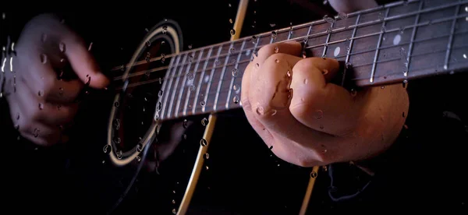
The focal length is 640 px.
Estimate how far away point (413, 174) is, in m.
0.48
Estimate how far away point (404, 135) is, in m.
0.47
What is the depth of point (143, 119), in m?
0.60
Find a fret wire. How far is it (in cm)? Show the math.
Pixel: (377, 48)
Endpoints: (370, 82), (388, 8)
Apparent size = √((388 − 370)² + (82 − 8)²) = 76 px
Actual size ≈ 5.0 cm
Depth = focal length × actual size / apparent size = 640 × 5.0 / 76 = 42.1 cm
